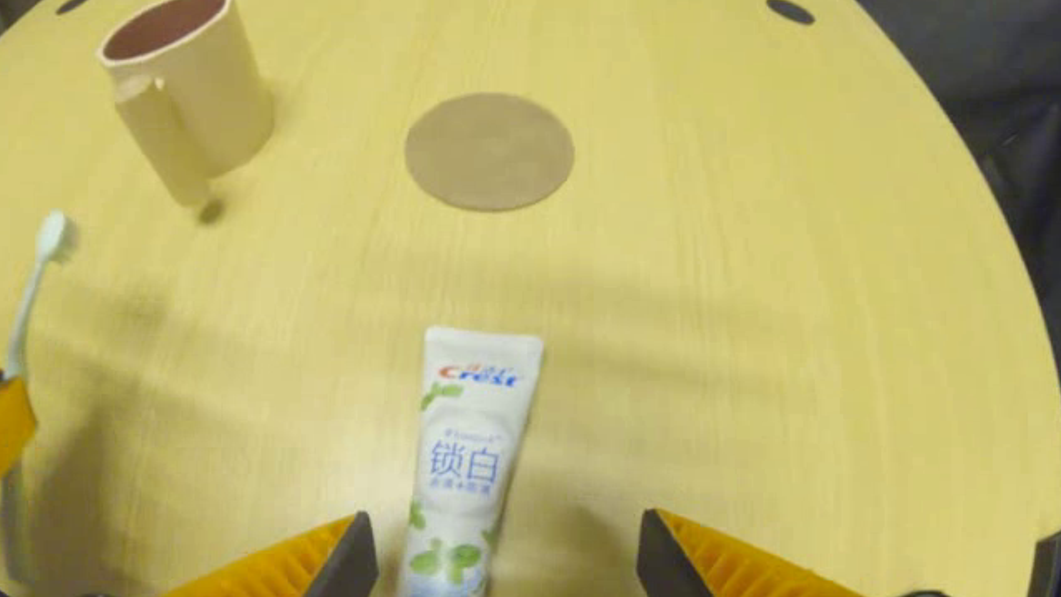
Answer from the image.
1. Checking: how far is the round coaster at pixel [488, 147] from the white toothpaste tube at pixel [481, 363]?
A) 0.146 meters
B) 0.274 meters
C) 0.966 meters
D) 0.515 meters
A
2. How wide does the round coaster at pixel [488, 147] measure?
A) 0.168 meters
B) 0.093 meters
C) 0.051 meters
B
